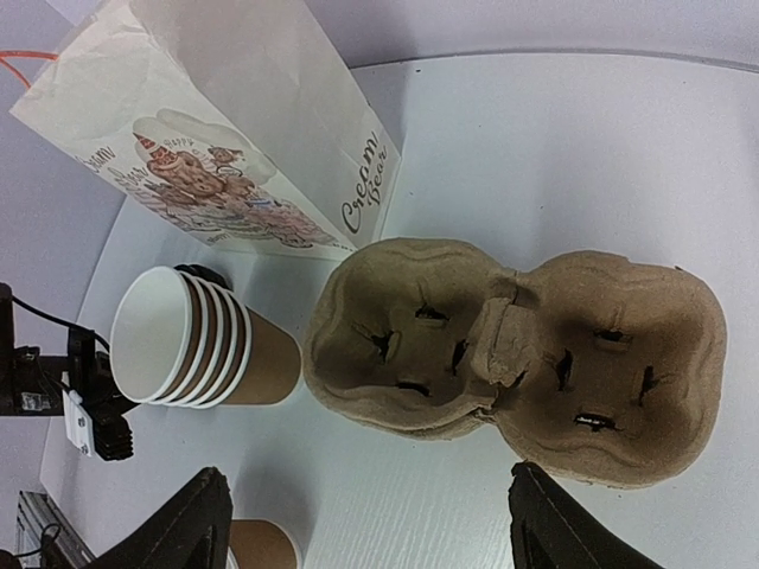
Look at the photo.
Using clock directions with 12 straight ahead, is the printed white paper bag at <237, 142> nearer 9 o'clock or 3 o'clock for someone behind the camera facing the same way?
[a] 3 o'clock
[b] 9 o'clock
b
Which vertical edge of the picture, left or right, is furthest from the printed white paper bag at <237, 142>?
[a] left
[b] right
b
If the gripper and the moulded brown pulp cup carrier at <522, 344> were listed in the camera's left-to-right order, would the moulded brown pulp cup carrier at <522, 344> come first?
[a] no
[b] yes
a
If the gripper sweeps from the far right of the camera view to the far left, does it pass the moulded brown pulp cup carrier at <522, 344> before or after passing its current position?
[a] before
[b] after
a
